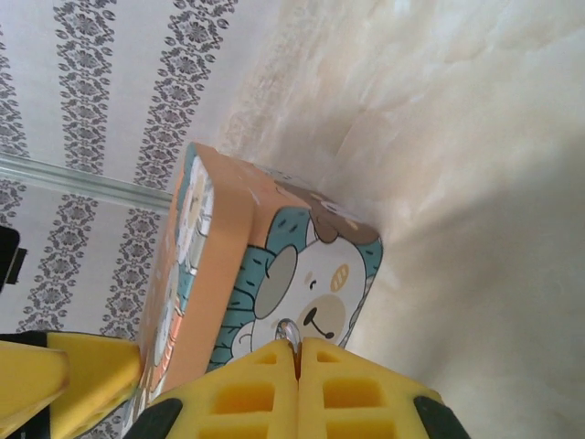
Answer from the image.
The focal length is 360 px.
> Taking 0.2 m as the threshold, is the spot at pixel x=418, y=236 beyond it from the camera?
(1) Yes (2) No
2
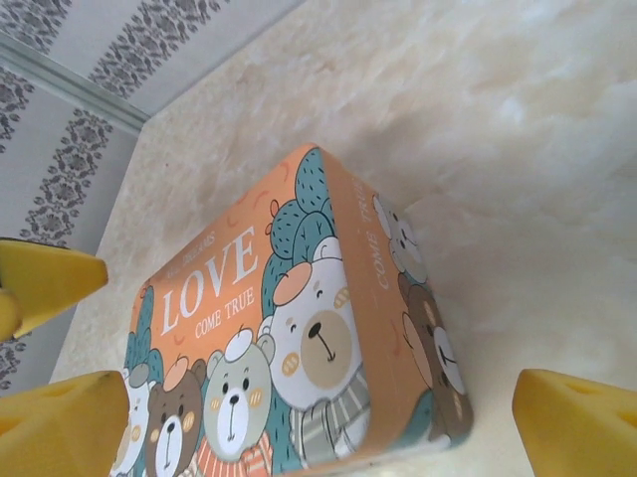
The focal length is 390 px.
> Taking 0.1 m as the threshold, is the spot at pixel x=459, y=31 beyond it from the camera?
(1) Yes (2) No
1
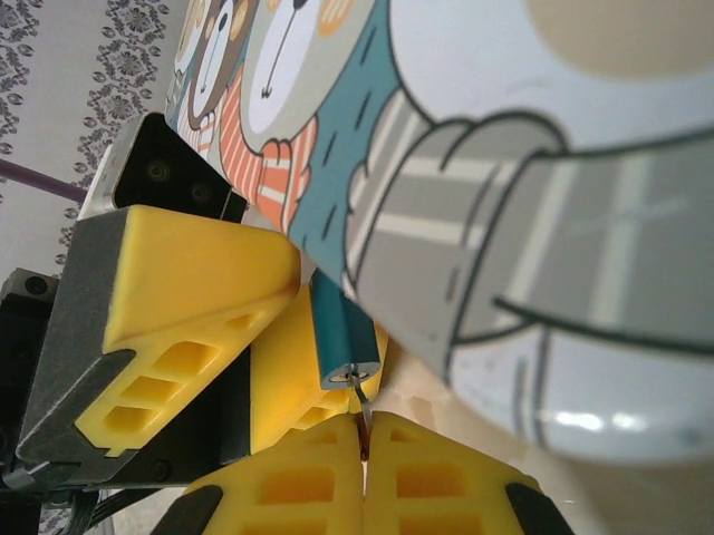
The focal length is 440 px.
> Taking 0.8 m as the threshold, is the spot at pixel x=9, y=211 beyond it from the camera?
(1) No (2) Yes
1
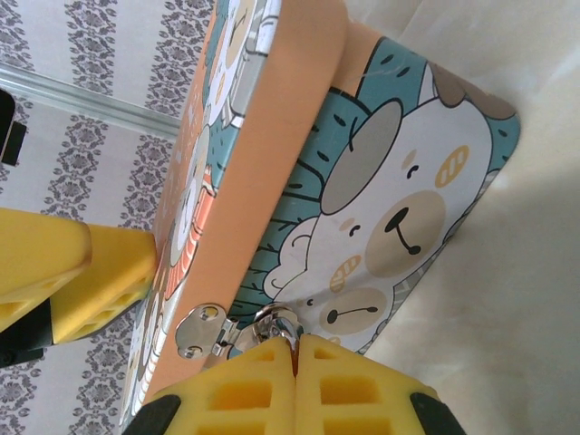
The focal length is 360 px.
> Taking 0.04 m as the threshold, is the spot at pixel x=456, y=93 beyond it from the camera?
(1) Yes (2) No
1
